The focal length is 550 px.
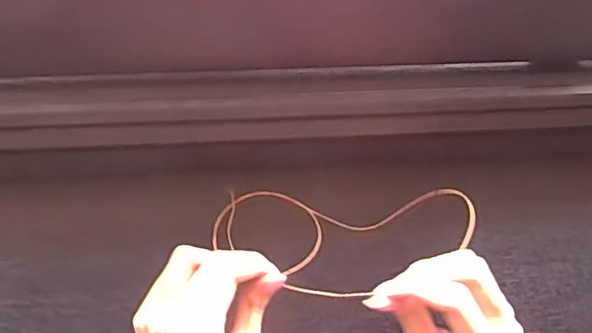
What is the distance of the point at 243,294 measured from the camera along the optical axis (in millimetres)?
366

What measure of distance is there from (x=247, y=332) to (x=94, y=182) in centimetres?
15.8

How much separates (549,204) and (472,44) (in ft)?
0.63

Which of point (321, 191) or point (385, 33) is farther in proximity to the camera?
point (385, 33)

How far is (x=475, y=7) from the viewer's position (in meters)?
0.54

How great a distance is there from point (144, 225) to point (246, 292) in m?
0.10

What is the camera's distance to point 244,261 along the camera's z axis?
36.9 cm

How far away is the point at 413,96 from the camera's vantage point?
0.40m

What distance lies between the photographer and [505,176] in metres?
0.44

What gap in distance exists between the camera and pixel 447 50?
570 millimetres

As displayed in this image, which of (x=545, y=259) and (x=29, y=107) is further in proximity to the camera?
(x=545, y=259)

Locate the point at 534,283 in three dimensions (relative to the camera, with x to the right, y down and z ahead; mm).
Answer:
(189, 93, 440)

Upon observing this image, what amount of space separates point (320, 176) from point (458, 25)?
0.22 metres

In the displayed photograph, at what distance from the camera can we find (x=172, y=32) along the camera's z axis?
0.55 meters

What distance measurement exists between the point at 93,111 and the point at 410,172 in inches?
9.59

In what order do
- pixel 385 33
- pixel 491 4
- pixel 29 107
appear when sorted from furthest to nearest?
pixel 385 33
pixel 491 4
pixel 29 107

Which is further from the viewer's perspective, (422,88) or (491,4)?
(491,4)

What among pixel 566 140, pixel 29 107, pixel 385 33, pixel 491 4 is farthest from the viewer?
pixel 385 33

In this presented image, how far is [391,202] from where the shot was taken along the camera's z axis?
44.9cm

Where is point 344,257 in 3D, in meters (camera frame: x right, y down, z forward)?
(0.039, 0.072, 0.438)

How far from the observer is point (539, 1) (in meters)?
0.50

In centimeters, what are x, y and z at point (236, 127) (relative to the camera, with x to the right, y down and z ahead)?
(-4.3, -2.8, 39.7)

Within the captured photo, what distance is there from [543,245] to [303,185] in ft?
0.65
